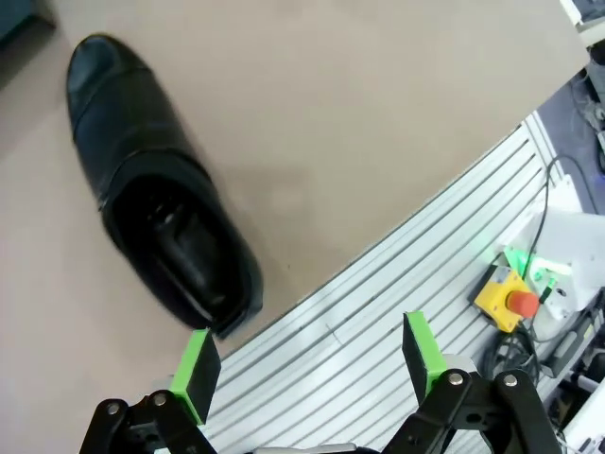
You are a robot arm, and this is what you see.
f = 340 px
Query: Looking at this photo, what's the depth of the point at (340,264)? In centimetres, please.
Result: Approx. 30.9 cm.
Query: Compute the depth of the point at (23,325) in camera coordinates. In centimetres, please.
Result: Approx. 24.7 cm.
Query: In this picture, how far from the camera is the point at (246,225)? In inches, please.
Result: Approx. 11.4 in.
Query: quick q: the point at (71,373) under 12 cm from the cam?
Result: No.
